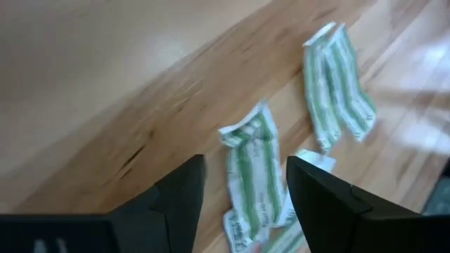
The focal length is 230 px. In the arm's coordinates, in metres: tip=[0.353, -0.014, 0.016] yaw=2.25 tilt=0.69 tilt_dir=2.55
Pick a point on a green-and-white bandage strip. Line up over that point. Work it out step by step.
Green-and-white bandage strip: at (250, 137)
Spot straight below the gripper: (226, 160)
Error right in the image ≈ 0.015 m
Error up in the image ≈ 0.011 m
Image right, in the arm's axes = (cos(yaw), sin(yaw)) = (cos(2.25), sin(2.25)) = (-0.628, 0.778)
Image up, in the arm's axes = (-sin(yaw), cos(yaw)) = (-0.778, -0.628)
Move = error right · image right + error up · image up = 0.015 · (-0.628, 0.778) + 0.011 · (-0.778, -0.628) = (-0.018, 0.005) m
Goal = tip + move = (0.353, -0.014) + (-0.018, 0.005) = (0.335, -0.009) m
Distance to move = √((-0.018)² + 0.005²) = 0.019 m
Already lined up (within 0.02 m)? 0.019 < 0.02, so yes
